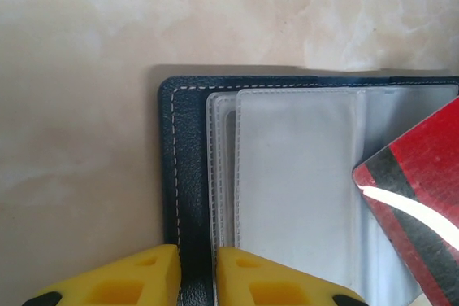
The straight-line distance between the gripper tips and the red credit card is 82 millimeters.
